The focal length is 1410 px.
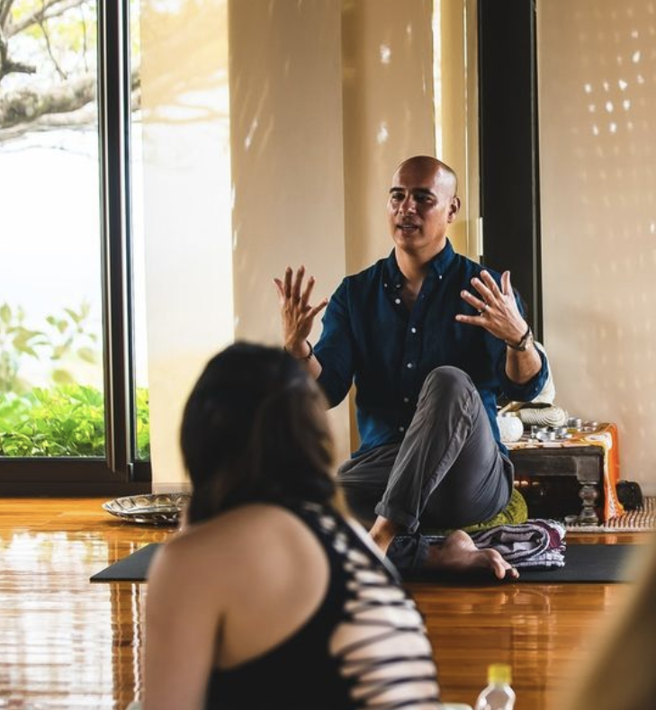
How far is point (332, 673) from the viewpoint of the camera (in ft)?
4.57

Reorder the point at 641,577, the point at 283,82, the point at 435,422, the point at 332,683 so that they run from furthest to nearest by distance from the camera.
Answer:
the point at 283,82 > the point at 435,422 > the point at 332,683 > the point at 641,577

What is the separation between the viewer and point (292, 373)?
1513 millimetres

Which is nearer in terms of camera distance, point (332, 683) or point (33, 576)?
point (332, 683)

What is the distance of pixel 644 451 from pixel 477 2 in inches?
74.5

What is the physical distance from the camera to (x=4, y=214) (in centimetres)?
598

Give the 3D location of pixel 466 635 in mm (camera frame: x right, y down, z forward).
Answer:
(307, 623, 3128)

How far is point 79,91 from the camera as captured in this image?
5961 millimetres

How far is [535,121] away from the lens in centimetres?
553

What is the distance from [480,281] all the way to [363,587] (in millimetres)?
2122

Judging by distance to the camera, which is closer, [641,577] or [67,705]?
[641,577]

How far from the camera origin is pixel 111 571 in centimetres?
405

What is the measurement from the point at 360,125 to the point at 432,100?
296mm

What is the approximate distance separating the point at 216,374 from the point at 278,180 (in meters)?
3.97

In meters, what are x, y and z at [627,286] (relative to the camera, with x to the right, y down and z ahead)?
(1.16, -0.27, 5.45)

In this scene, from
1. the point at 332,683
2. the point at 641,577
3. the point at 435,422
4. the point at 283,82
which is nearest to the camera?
the point at 641,577

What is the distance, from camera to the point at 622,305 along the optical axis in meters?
5.46

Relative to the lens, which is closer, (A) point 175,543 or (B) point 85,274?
(A) point 175,543

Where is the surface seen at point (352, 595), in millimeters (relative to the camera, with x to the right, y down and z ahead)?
(24, 240, 1410)

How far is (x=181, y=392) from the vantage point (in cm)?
546

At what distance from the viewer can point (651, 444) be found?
5.45 meters

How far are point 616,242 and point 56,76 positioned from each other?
2443 mm

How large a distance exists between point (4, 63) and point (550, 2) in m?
2.32
